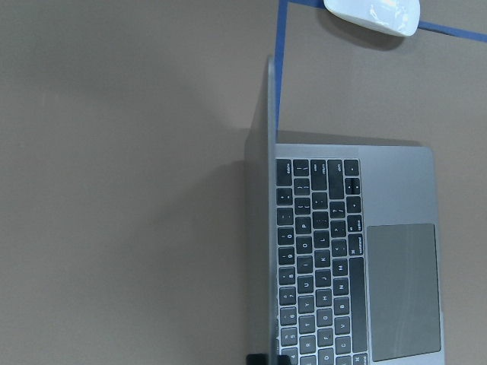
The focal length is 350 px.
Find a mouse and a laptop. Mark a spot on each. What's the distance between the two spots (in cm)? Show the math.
Mouse: at (389, 17), depth ≈ 38.1 cm
Laptop: at (344, 245), depth ≈ 34.2 cm
Difference in the image plane ≈ 24.8 cm
Depth difference = 38.1 - 34.2 = 3.9 cm
Straight-line distance = √(difference in the image plane² + depth difference²) = √(24.8² + 3.9²) = 25.1 cm
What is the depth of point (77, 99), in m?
0.341
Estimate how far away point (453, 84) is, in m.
0.415
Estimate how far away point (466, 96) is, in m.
0.416
